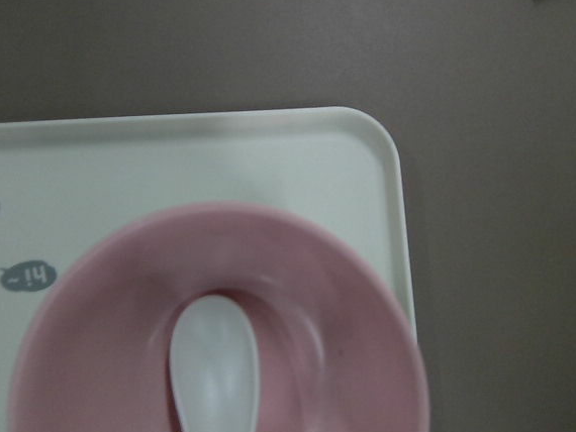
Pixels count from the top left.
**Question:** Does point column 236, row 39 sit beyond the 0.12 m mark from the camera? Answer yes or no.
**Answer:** yes

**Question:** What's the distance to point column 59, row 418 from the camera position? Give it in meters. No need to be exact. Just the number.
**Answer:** 0.17

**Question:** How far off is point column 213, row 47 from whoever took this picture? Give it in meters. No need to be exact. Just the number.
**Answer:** 0.27

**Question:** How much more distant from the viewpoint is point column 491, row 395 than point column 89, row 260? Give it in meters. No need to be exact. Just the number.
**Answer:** 0.10

